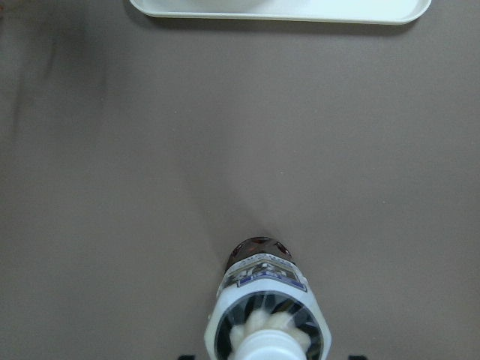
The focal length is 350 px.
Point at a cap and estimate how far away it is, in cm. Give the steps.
Pixel: (274, 349)
Endpoints: (240, 344), (298, 344)
Span in pixels = 298 − 240 = 58 px
Real span ≈ 2.8 cm
Distance = focal length × real span ÷ span in pixels = 350 × 2.8 ÷ 58 = 16.9 cm
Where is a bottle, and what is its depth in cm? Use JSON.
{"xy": [271, 285], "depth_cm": 20.0}
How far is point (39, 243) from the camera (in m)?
0.35
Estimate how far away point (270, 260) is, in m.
0.24
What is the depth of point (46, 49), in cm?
36.4
